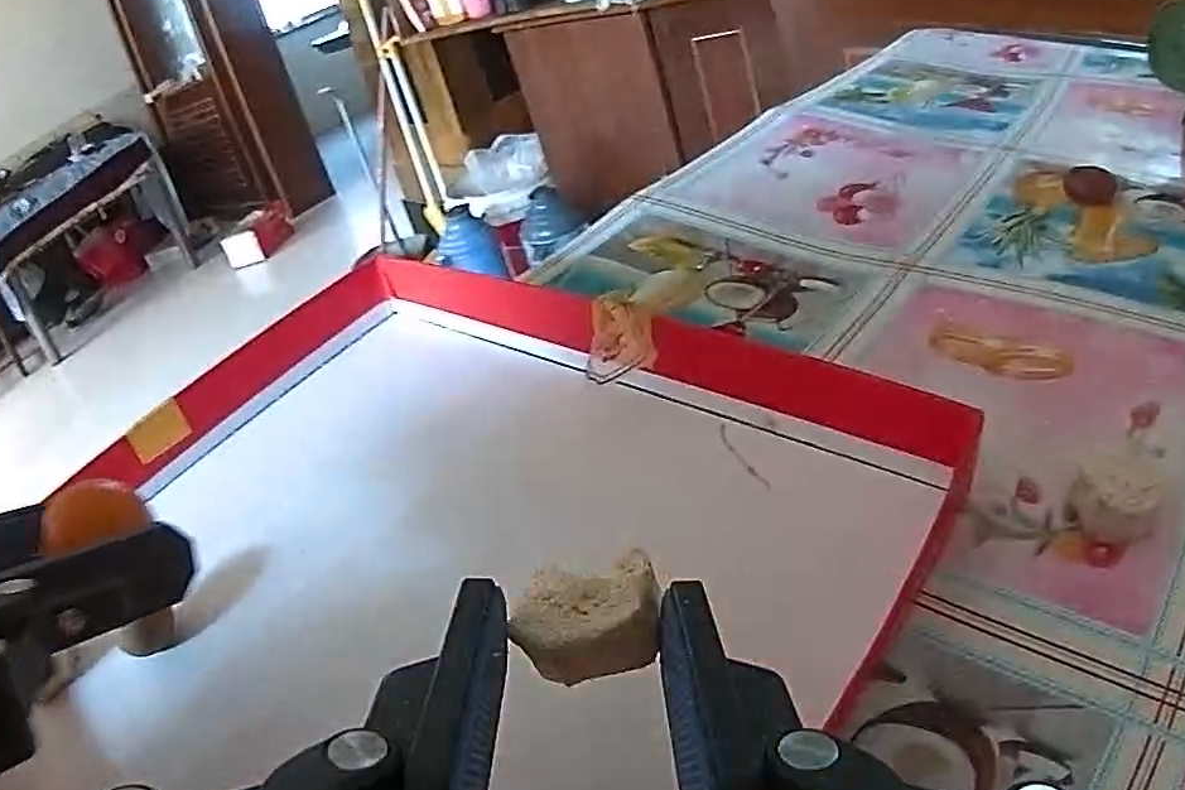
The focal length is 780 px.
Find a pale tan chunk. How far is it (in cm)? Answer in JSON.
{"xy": [587, 625], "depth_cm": 11.7}
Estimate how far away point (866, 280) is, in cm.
29.2
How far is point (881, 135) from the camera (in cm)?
40.2
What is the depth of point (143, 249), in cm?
353.2
